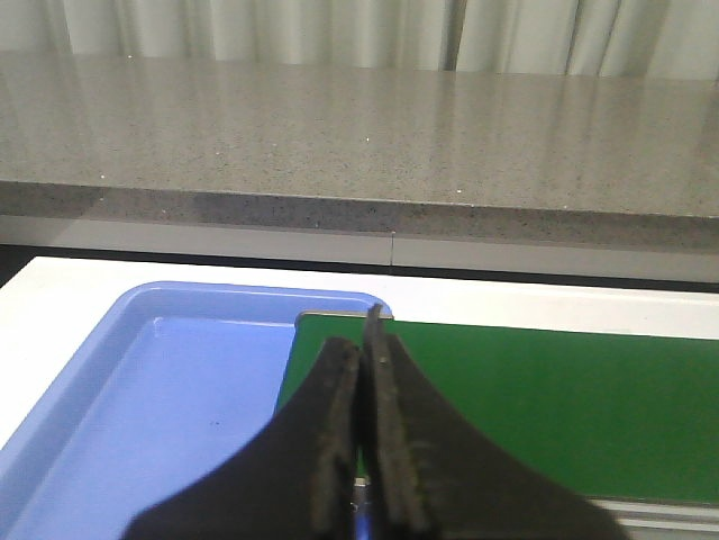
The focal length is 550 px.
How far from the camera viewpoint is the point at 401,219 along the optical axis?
593 mm

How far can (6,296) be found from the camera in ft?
1.88

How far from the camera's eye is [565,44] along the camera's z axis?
1.03 m

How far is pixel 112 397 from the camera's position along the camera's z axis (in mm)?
454

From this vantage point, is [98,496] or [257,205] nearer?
[98,496]

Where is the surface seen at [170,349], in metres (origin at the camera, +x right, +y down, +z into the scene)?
(-0.174, 0.095, 0.507)

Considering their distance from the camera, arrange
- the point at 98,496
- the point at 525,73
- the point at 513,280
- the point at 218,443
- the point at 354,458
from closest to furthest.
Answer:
the point at 354,458 < the point at 98,496 < the point at 218,443 < the point at 513,280 < the point at 525,73

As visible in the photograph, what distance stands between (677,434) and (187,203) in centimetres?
48.9

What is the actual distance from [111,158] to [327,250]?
0.920ft

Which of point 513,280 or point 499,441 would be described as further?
point 513,280

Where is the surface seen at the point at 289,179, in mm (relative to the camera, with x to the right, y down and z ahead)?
(-80, -74, 621)

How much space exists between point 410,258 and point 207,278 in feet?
0.75

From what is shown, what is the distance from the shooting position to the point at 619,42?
1018mm

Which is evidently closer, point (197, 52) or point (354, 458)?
point (354, 458)

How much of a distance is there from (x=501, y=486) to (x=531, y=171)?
63.6 centimetres

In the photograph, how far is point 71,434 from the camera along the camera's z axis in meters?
0.42

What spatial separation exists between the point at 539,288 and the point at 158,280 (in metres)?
0.42

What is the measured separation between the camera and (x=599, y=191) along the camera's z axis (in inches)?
24.11

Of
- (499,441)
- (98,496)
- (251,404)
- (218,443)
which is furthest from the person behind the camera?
(251,404)

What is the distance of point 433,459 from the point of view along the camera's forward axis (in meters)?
0.07

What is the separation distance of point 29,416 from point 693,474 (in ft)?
1.43

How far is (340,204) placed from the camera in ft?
1.92

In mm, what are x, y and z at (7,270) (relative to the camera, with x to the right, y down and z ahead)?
(-402, 29, 632)
